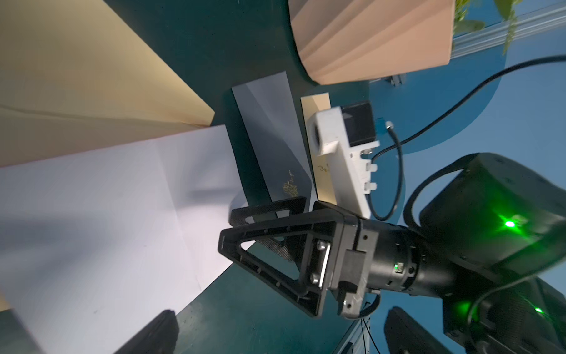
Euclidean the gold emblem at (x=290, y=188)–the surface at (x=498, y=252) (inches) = 7.2
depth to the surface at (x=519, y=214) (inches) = 4.6
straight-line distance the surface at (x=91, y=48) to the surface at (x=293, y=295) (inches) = 7.2
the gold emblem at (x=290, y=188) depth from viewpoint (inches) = 10.2
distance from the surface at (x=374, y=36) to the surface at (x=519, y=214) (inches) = 8.5
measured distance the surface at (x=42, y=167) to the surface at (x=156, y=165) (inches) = 2.2
